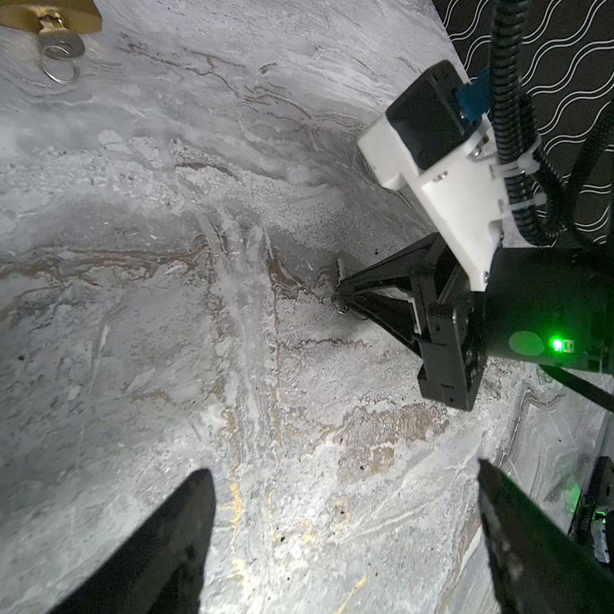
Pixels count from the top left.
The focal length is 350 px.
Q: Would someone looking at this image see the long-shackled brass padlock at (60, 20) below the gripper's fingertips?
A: no
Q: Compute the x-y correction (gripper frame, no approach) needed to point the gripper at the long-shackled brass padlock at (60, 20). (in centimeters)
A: 15.7 cm to the left / 12.6 cm up
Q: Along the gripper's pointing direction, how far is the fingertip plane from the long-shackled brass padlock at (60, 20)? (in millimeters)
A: 173 mm
